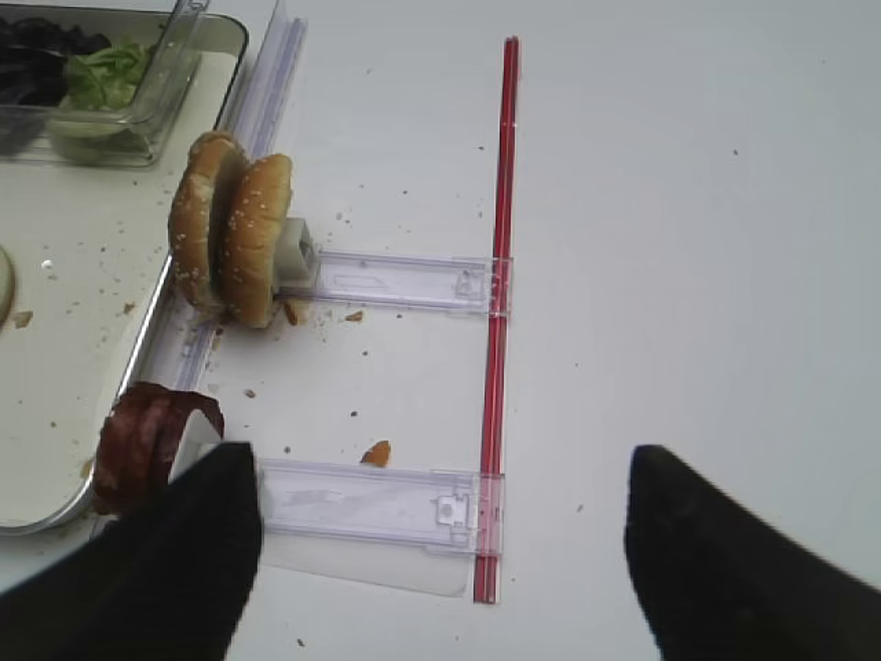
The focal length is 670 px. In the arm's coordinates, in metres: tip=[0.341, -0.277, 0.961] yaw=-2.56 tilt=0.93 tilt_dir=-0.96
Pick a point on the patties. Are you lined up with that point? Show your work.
Patties: pixel (145, 444)
Spot straight below the gripper: (458, 634)
Offset right in the image ≈ -0.128 m
Offset up in the image ≈ 0.065 m
Image right, in the arm's axes = (cos(yaw), sin(yaw)) = (cos(-2.56), sin(-2.56)) = (-0.836, -0.549)
Image up, in the arm's axes = (-sin(yaw), cos(yaw)) = (0.549, -0.836)
Move = offset right × image right + offset up × image up = -0.128 × (-0.836, -0.549) + 0.065 × (0.549, -0.836) = (0.143, 0.016) m
Target = tip + move = (0.341, -0.277) + (0.143, 0.016) = (0.484, -0.261) m
Length of the move = √(0.143² + 0.016²) = 0.144 m
Lined up (within 0.02 m)? 0.144 ≥ 0.02, so no
